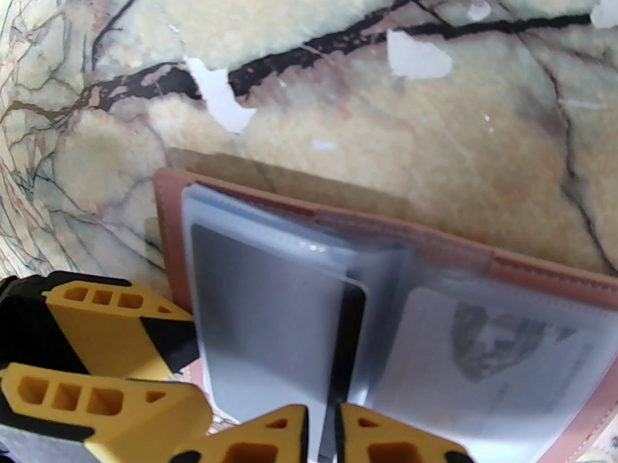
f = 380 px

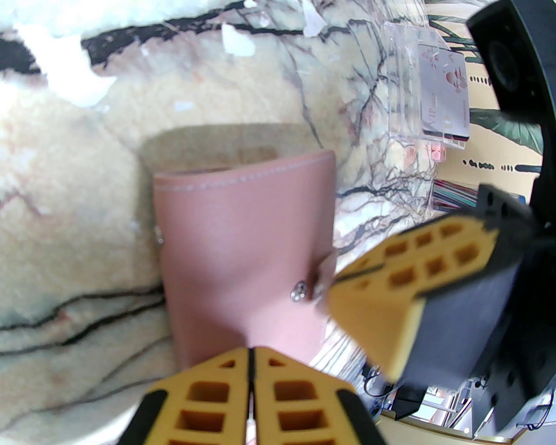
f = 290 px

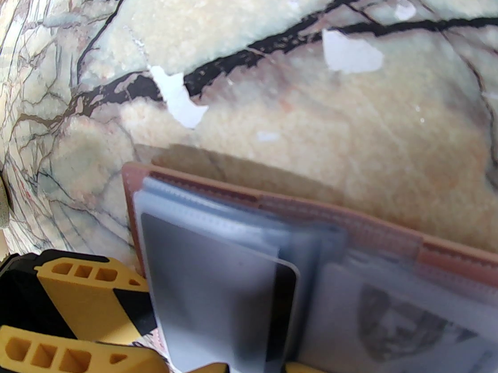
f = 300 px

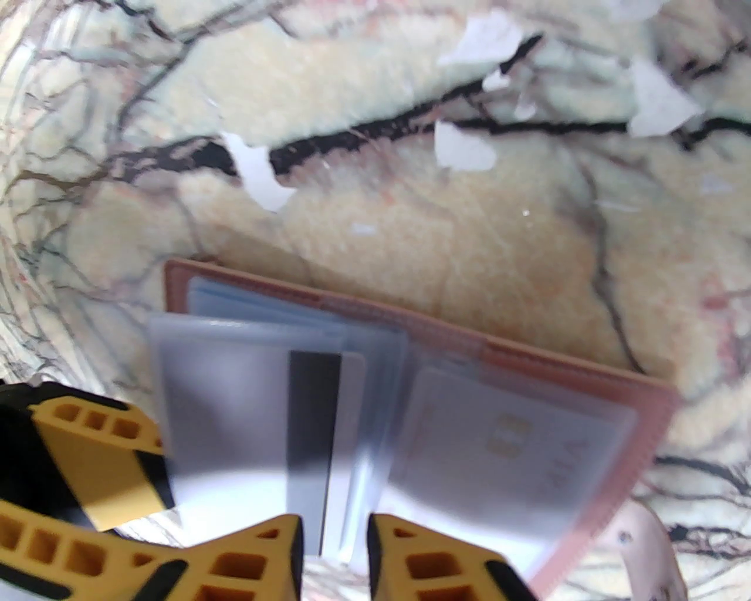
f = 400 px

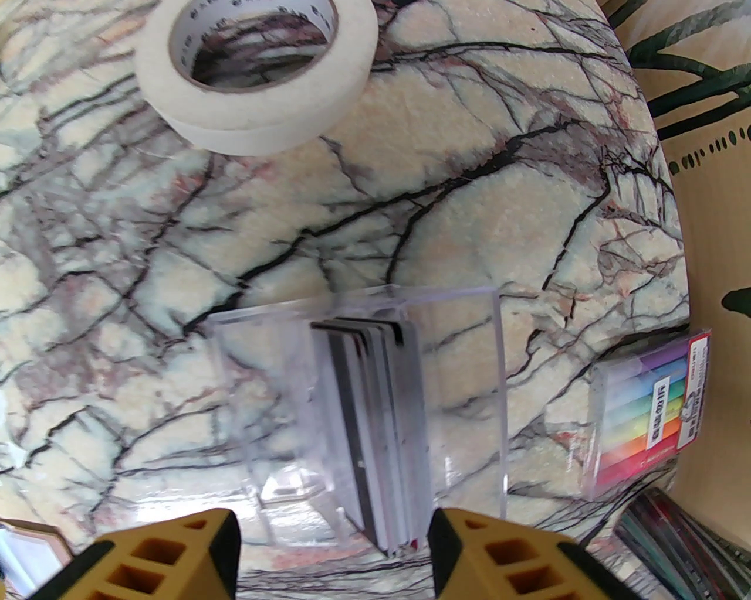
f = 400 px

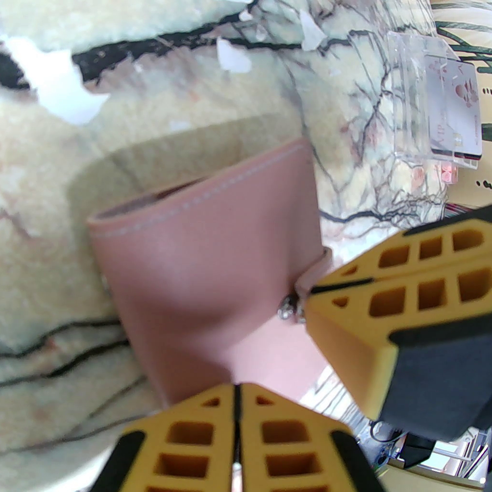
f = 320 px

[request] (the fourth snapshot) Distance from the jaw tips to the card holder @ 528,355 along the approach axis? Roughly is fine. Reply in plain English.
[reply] Along the gripper's pointing direction, the card holder @ 528,355 lies ahead of the fingertips by 1 cm.
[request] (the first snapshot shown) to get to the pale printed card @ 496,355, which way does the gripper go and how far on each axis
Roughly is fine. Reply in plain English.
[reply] To touch the pale printed card @ 496,355, the robot must shift its gripper 4 cm right, 2 cm up and 1 cm back.
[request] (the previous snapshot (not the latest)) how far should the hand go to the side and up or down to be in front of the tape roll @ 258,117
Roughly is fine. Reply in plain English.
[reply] Pointing the fingers straight at the tape roll @ 258,117 calls for a shift of 4 cm left and 9 cm up.
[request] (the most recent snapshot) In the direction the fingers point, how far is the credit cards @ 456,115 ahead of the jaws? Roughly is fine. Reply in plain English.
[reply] Along where the gripper points, the separation between its tips and the credit cards @ 456,115 is 16 cm.
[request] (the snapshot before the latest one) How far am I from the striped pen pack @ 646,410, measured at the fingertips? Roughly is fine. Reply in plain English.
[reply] From the fingertips, the distance to the striped pen pack @ 646,410 comes to 22 cm.
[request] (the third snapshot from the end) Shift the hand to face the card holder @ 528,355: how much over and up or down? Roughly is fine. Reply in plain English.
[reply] The planar move that aligns the end effector with the card holder @ 528,355 is 4 cm right and 4 cm up.
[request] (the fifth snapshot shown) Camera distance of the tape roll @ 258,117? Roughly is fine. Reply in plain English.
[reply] The range from the camera to the tape roll @ 258,117 is 15 cm.
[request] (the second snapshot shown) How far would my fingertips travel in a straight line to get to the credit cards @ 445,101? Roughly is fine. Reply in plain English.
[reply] Measured from the fingertips, the credit cards @ 445,101 are 26 cm away.
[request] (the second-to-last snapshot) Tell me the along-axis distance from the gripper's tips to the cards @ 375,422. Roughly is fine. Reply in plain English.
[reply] The along-axis distance from the fingertips to the cards @ 375,422 works out to 3 cm.
